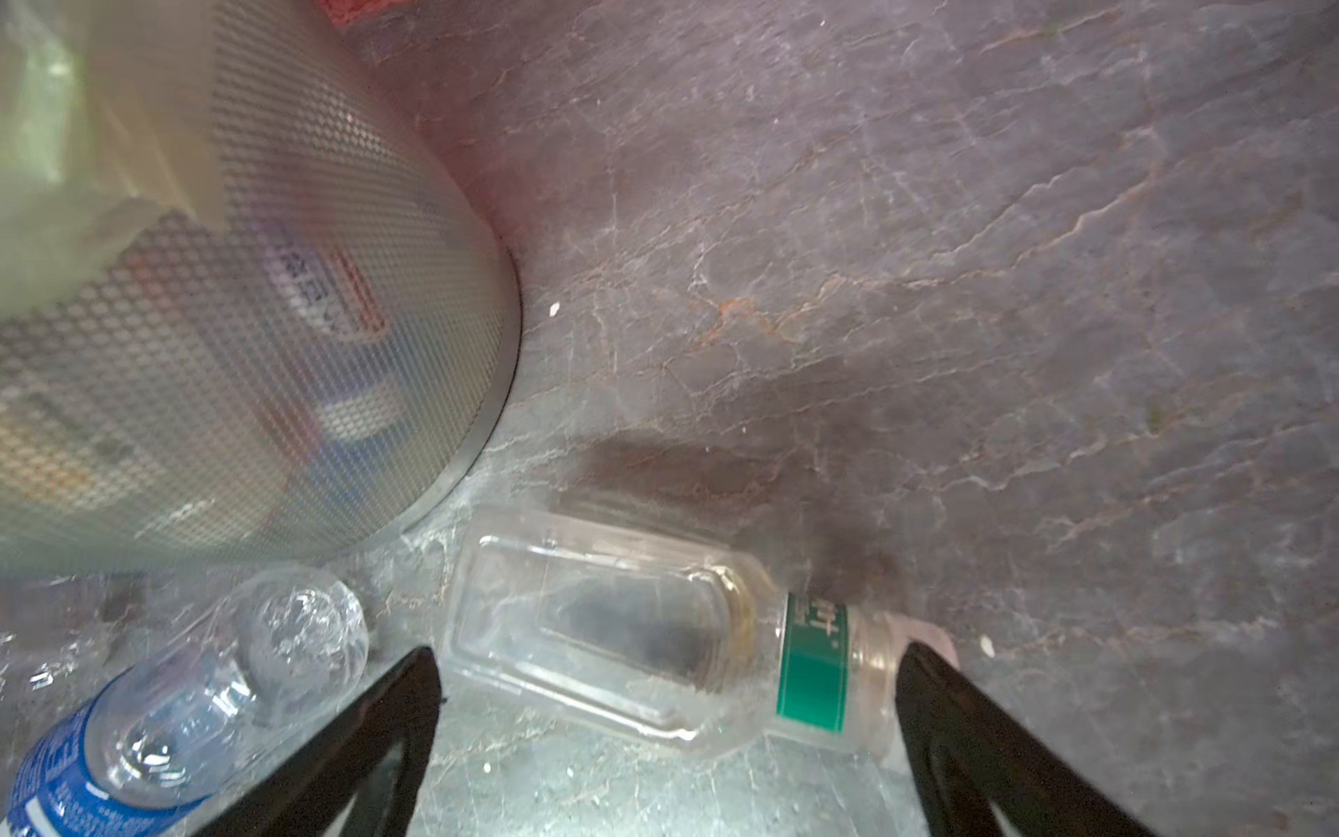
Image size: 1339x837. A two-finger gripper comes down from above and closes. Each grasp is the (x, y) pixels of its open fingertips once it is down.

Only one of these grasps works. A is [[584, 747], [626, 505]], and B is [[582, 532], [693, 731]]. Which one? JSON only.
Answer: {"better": "A", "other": "finger_hits_object"}

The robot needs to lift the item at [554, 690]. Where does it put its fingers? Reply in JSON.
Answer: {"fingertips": [[584, 744], [626, 506]]}

